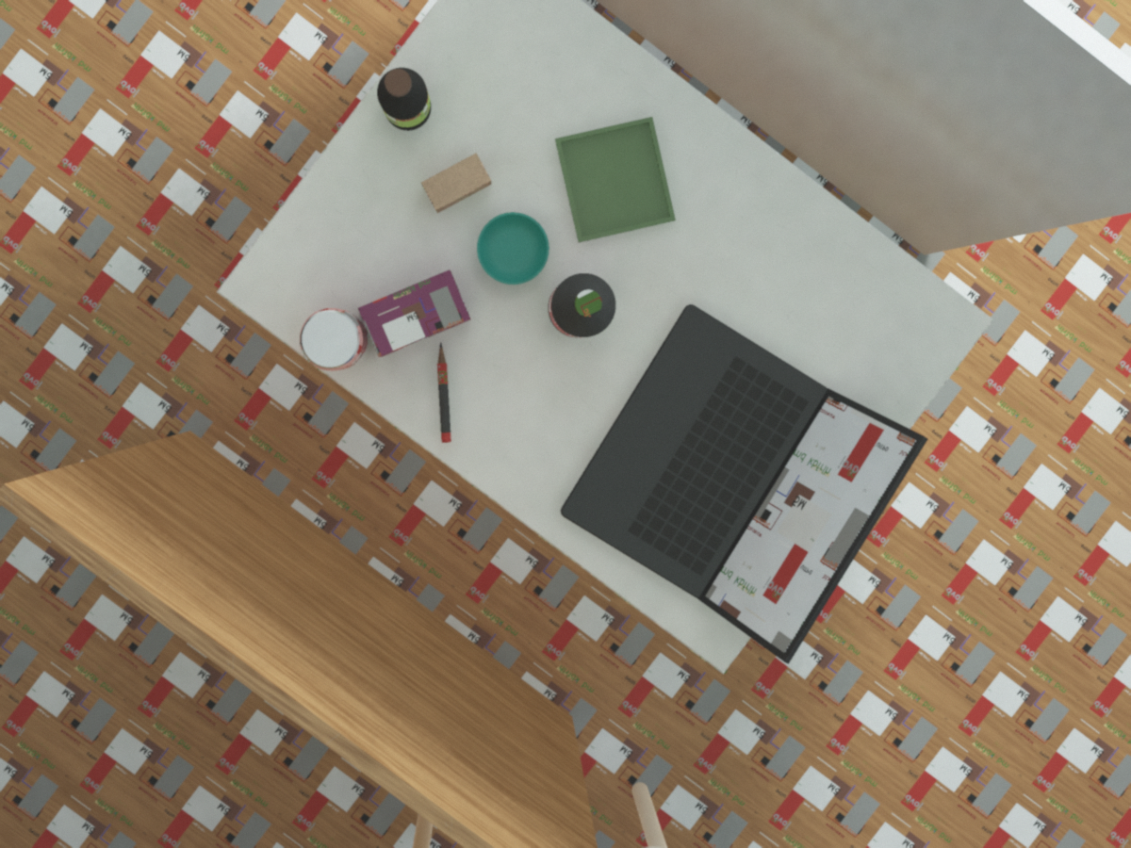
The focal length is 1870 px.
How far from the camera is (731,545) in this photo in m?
2.399

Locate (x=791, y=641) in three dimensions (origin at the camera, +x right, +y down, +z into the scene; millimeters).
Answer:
(272, 261, 2247)

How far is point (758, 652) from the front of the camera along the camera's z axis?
3.297 metres

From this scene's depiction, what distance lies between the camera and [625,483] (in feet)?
7.844

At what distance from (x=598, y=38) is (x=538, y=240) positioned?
0.882 ft

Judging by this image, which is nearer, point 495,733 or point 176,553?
point 176,553

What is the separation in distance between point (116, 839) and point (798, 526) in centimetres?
155.6

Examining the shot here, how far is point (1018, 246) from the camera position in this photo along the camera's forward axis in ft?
10.765

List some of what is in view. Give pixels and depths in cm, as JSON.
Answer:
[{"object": "box", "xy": [414, 313], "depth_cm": 230.7}, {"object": "laptop", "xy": [742, 480], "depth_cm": 239.6}]

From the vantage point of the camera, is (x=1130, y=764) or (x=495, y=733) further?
(x=1130, y=764)

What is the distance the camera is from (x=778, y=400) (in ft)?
7.848

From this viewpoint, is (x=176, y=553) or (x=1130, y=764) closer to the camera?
(x=176, y=553)

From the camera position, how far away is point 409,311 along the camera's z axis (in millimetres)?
2307

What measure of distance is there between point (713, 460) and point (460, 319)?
37.4cm

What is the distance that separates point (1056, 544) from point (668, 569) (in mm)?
1170

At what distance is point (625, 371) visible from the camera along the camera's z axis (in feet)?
7.863

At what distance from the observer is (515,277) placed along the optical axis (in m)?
2.375

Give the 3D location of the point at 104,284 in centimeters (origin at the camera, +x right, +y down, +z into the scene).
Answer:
(-79.7, -24.2, 322.8)
